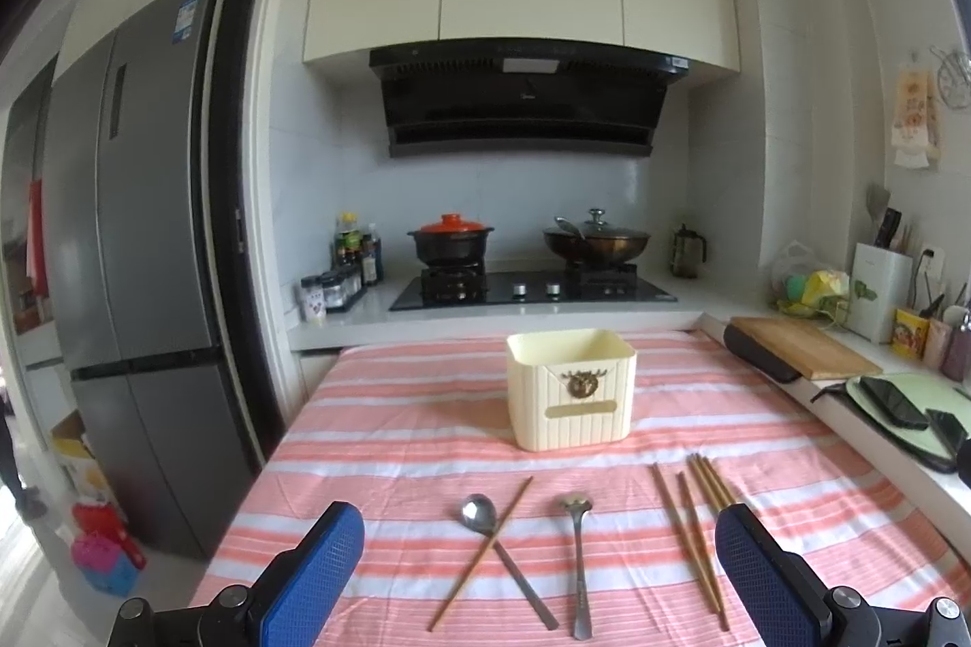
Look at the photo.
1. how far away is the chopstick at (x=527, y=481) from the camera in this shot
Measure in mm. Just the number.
501
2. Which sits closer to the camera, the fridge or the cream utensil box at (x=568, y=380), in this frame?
cream utensil box
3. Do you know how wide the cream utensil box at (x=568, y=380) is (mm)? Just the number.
165
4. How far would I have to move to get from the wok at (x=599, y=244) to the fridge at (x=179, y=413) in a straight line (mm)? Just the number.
1272
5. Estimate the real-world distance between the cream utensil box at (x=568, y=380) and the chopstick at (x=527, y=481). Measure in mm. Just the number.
135
